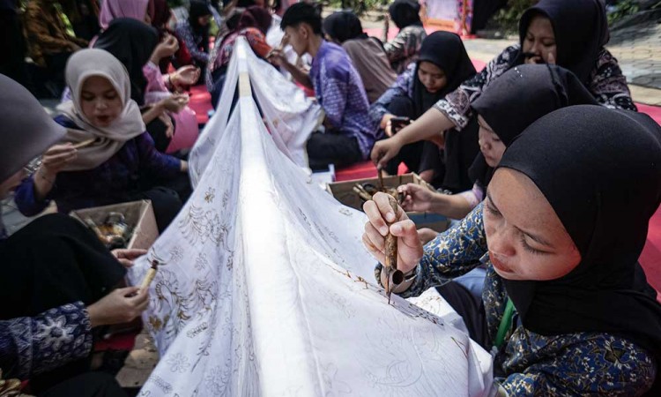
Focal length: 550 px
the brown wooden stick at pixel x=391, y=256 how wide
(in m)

Approx. 0.017m

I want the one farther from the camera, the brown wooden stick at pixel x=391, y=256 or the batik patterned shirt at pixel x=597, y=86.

The batik patterned shirt

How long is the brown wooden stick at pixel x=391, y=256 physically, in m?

Approx. 0.163m

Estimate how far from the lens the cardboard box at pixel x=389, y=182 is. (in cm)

Approx. 174.8cm

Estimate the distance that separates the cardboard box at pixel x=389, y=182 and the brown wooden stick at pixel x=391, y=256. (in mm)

Approx. 933mm

